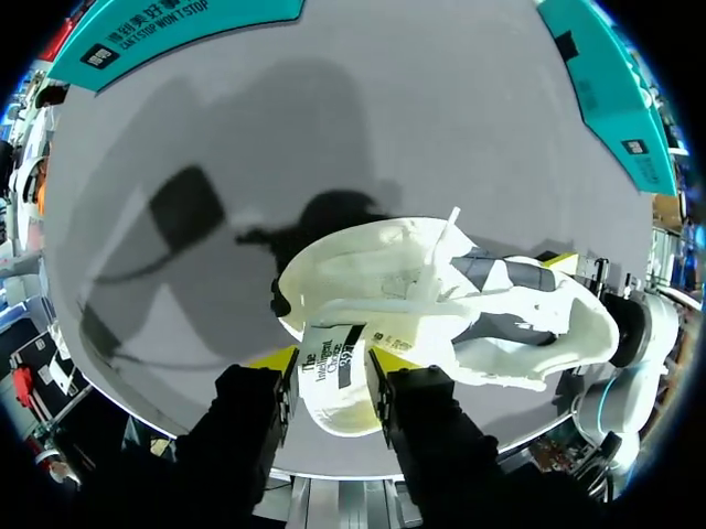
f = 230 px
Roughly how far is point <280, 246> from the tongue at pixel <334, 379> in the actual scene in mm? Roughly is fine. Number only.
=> 116
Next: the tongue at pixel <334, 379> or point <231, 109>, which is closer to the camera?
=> tongue at pixel <334, 379>
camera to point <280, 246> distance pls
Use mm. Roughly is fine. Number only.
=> 187
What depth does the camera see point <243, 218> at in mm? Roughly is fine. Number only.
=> 182
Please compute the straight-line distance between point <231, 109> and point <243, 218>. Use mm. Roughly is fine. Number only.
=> 105
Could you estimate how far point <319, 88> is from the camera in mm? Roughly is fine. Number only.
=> 158
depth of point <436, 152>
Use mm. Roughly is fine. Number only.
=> 170
